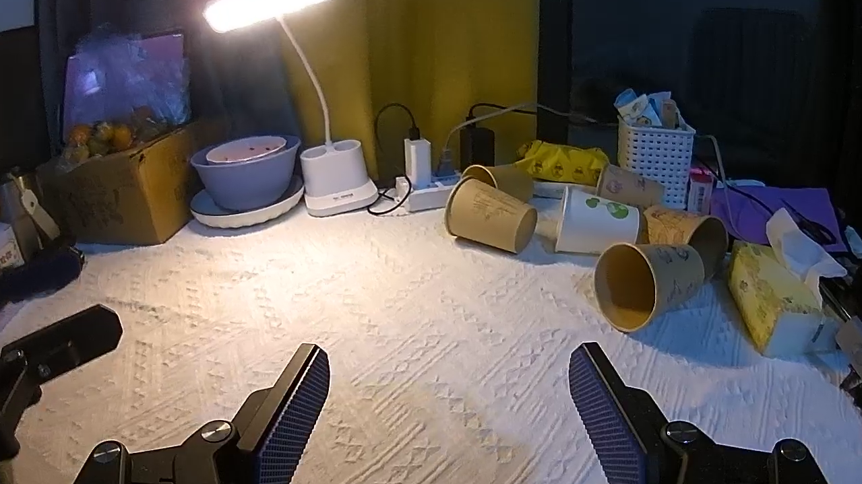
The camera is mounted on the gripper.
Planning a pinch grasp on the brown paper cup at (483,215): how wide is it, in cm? 5.9
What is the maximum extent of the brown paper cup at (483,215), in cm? 9.6
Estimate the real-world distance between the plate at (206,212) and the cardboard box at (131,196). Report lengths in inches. 4.5
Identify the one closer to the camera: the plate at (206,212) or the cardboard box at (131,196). cardboard box
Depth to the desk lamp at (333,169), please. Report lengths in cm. 56.6
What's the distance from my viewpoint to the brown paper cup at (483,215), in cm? 42.7
